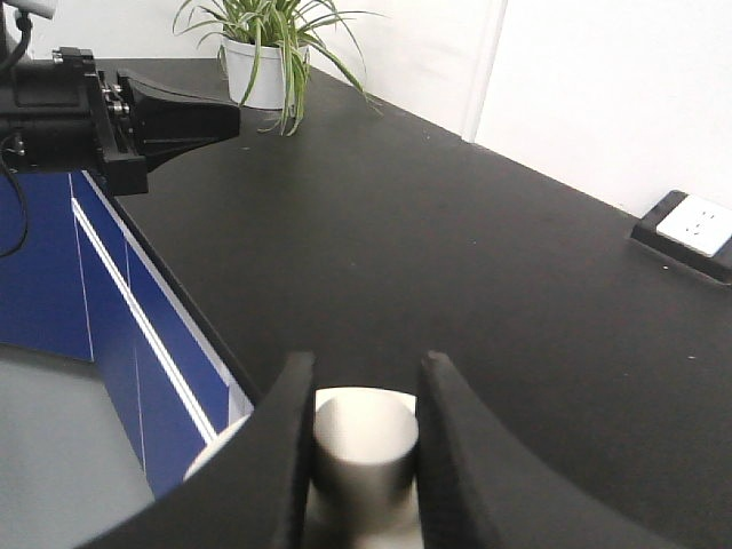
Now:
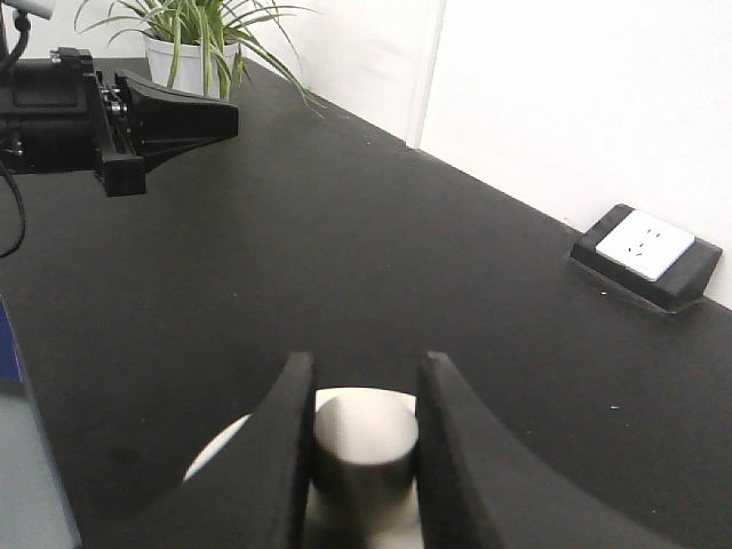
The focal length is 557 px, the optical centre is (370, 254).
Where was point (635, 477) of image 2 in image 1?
[717, 409]
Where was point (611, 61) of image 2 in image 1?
[668, 62]
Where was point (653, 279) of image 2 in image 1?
[710, 255]
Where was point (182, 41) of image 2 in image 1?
[262, 43]
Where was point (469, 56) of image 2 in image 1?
[528, 57]
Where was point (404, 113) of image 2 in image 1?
[460, 110]
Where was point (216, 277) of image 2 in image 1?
[332, 250]
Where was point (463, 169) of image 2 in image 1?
[519, 161]
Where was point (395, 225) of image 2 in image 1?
[470, 209]
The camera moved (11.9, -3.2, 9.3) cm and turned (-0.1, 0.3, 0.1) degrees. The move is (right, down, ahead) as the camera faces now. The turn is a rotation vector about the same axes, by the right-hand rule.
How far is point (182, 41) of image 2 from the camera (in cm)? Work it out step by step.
Match in image 1: (262, 43)
Lens distortion: small
Corrected for the turn = (262, 43) rotated by (0.1, -0.3, -0.1) degrees = (259, 42)
Shift in x = 259 - 182 = 77 px
Pixels from centre = 259 - 370 = -111 px
Depth = (focal length × move right - pixels from centre × move ahead) / shift = (557 × 11.9 - (-111) × 9.3) / 77 = (6628.3 - (-1032.3)) / 77 = 7660.6 / 77 = 99.5 cm
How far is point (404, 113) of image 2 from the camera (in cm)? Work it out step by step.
Match in image 1: (460, 110)
Lens distortion: small
Corrected for the turn = (460, 110) rotated by (0.1, -0.3, -0.1) degrees = (457, 109)
Shift in x = 457 - 404 = 53 px
Pixels from centre = 457 - 370 = 87 px
Depth = (focal length × move right - pixels from centre × move ahead) / shift = (557 × 11.9 - 87 × 9.3) / 53 = (6628.3 - 809.1) / 53 = 5819.2 / 53 = 109.8 cm
